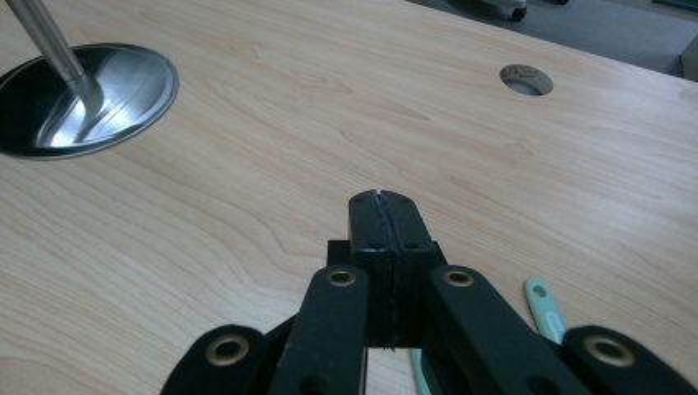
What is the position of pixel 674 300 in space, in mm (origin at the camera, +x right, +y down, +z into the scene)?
(193, 60, 209)

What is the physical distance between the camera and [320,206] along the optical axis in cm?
23.8

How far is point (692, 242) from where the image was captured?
23.4 cm

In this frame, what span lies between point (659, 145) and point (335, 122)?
26.6cm

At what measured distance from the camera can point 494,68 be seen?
0.34 meters

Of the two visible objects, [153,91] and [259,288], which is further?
[153,91]

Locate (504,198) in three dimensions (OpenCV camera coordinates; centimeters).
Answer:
(11.0, 0.0, 24.9)

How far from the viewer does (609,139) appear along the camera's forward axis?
29.2cm

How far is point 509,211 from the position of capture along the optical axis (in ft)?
0.80

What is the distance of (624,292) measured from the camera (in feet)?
0.69

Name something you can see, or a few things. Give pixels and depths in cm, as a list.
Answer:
- mint-green handle [545, 306]: 19.5 cm

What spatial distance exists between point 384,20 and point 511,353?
15.83 inches

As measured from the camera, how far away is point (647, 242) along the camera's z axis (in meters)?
0.23

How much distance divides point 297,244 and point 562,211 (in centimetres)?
18.2

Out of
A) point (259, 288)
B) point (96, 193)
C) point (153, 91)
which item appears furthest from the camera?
point (153, 91)

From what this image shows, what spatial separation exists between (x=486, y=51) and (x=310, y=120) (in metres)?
0.21

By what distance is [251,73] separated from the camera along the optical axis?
32.2cm

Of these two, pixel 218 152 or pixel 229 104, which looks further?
pixel 229 104
